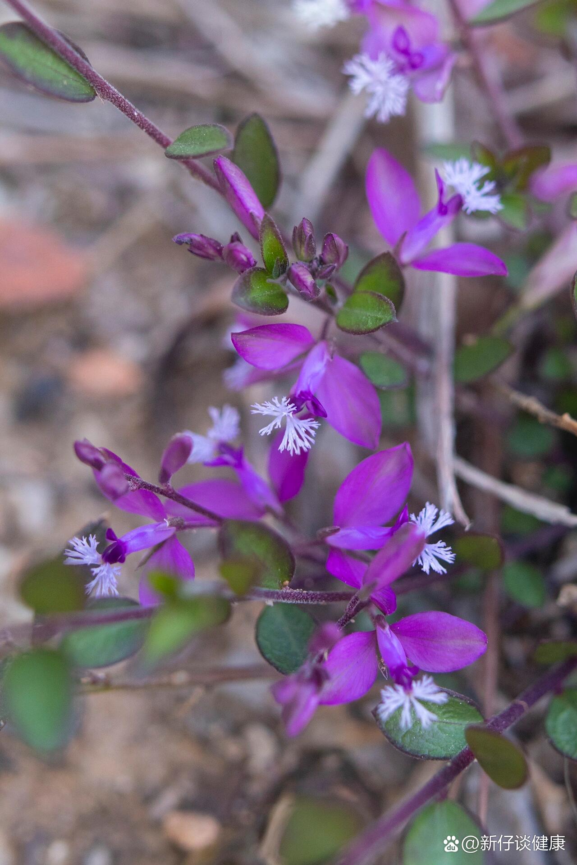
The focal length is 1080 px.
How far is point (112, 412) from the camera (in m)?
0.147
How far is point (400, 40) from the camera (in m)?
0.098
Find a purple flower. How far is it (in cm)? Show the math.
Pixel: (314, 381)
Edges: (250, 328), (380, 435)
Span in pixels = √((380 - 250)² + (435 - 328)²) = 168 px
True span ≈ 1.4 cm
Distance = focal length × true span / span in pixels = 1080 × 1.4 / 168 = 9.0 cm
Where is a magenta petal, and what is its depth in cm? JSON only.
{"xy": [215, 502], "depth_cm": 9.5}
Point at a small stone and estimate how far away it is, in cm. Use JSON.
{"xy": [192, 830], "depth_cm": 11.0}
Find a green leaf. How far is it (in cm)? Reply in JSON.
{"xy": [437, 731], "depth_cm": 8.5}
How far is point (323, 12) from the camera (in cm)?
10.3
